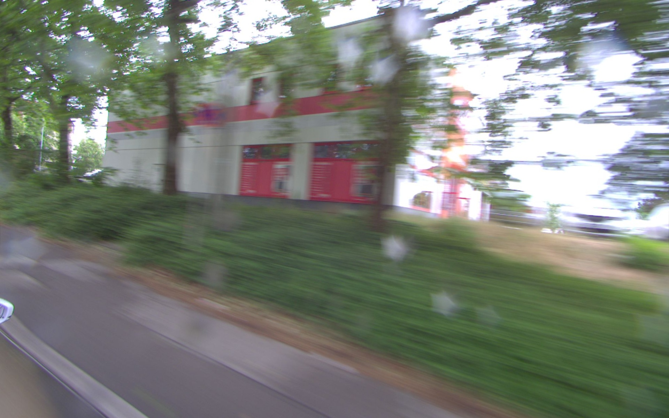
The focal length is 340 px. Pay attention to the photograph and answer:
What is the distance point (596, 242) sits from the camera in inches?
380

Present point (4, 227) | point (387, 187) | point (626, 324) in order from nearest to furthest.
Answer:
point (626, 324) → point (387, 187) → point (4, 227)

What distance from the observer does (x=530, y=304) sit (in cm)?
367

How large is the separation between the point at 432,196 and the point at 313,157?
6546mm

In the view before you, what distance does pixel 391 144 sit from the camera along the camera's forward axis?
6.42 metres

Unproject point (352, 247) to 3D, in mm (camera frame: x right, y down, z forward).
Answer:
(251, 437, 5322)

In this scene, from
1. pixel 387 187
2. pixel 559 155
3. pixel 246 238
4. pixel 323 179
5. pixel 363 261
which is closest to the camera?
pixel 363 261

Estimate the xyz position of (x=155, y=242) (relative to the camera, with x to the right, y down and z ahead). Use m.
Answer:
(-3.15, 0.40, 6.00)

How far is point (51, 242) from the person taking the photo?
7.28 meters

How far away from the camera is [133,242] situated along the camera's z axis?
6.57 metres

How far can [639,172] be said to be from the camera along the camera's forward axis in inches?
246

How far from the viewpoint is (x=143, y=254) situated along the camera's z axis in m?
5.91

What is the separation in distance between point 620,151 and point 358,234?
4.73 meters

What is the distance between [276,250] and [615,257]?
28.9 feet

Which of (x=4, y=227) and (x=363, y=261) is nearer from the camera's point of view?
(x=363, y=261)

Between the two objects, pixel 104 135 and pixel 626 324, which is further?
pixel 104 135

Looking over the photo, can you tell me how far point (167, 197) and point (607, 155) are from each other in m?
10.7

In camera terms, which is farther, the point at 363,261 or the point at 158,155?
the point at 158,155

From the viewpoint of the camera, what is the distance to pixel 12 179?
40.7ft

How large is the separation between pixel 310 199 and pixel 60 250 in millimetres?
9906

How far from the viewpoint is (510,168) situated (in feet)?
24.7

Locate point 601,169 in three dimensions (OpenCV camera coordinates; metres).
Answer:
(4.73, -0.84, 6.12)

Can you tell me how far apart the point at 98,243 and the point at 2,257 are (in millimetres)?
1640
